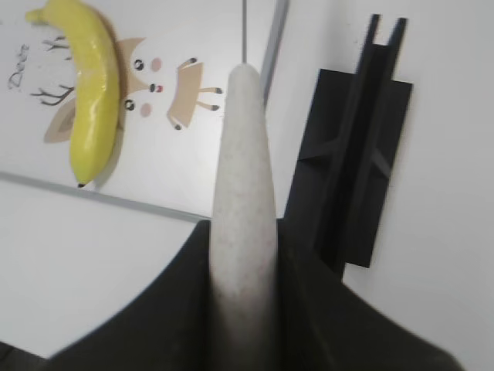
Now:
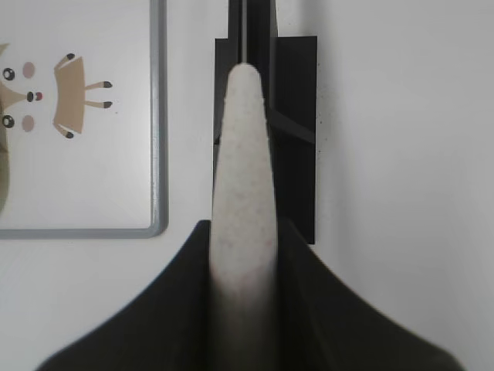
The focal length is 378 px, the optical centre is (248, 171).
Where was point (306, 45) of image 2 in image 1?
[401, 91]
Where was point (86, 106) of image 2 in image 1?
[197, 105]
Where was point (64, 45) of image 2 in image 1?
[190, 48]
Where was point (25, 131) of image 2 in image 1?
[142, 116]
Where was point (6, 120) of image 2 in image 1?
[128, 103]
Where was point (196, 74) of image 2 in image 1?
[296, 96]
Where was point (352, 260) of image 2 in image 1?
[402, 290]
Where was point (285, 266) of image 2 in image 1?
on the gripper
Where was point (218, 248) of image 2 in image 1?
moved
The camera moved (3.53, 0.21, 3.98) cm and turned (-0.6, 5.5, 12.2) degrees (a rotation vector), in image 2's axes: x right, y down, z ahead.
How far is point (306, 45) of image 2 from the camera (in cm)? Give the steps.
Same point in image 1: (401, 91)
Lens distortion: small
With the camera's turn undone = (401, 91) rotated by (0.6, -5.5, -12.2) degrees = (341, 63)
Parallax in x = 341 - 306 = 35 px
Pixels from centre = 341 - 248 = 93 px
Depth = (focal length * move right - pixels from centre * move ahead) / parallax = (378 * 3.53 - 93 * 3.98) / 35 = (1334.34 - 370.14) / 35 = 964.2 / 35 = 27.5 cm
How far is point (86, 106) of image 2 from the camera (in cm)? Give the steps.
Same point in image 1: (197, 105)
Lens distortion: small
With the camera's turn undone = (197, 105) rotated by (0.6, -5.5, -12.2) degrees = (146, 116)
Parallax in x = 146 - 86 = 60 px
Pixels from centre = 146 - 248 = -102 px
Depth = (focal length * move right - pixels from centre * move ahead) / parallax = (378 * 3.53 - (-102) * 3.98) / 60 = (1334.34 - (-405.96)) / 60 = 1740.3 / 60 = 29.0 cm
